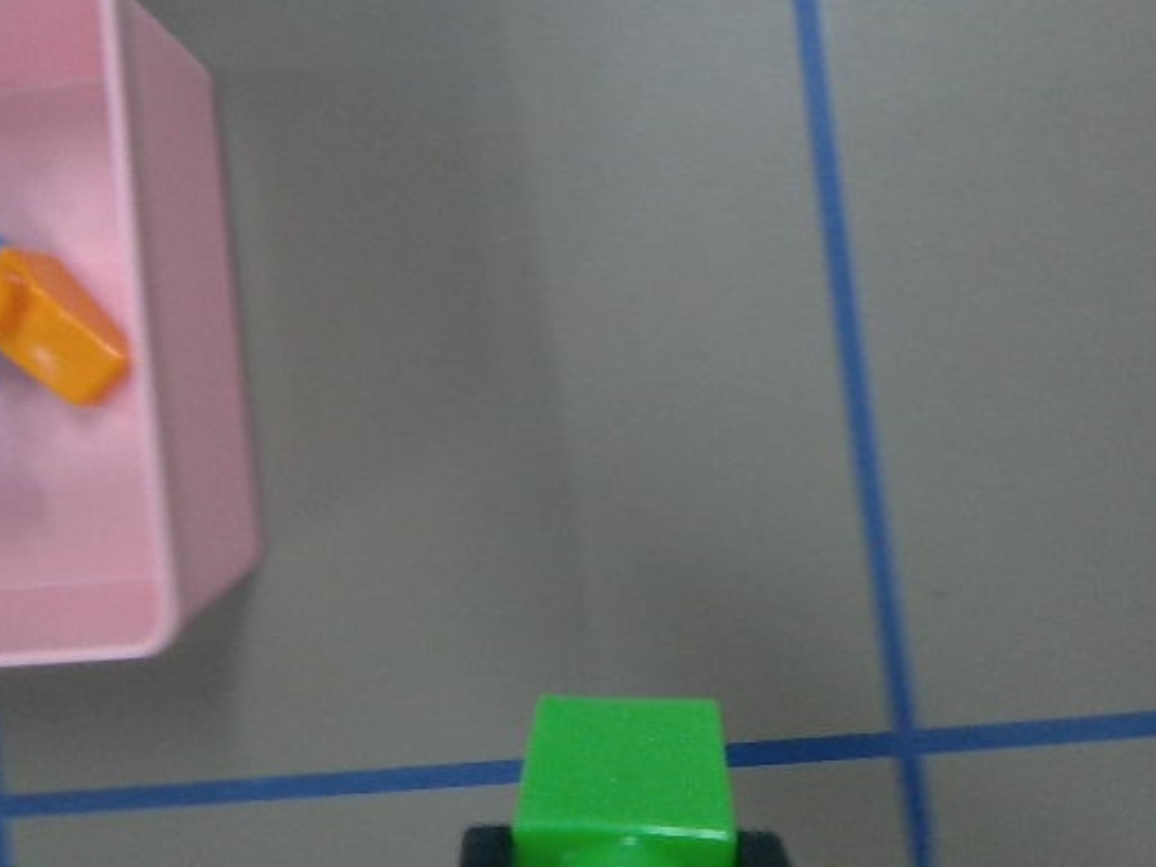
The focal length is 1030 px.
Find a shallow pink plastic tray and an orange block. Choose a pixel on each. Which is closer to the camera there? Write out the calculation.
Shallow pink plastic tray: pixel (5, 94), depth ≈ 46.7 cm
Orange block: pixel (18, 299), depth ≈ 41.7 cm
Compare the depths: 41.7 < 46.7
Closer to the camera: orange block
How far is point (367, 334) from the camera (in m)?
0.44
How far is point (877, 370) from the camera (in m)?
0.42
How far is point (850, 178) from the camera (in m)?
0.42
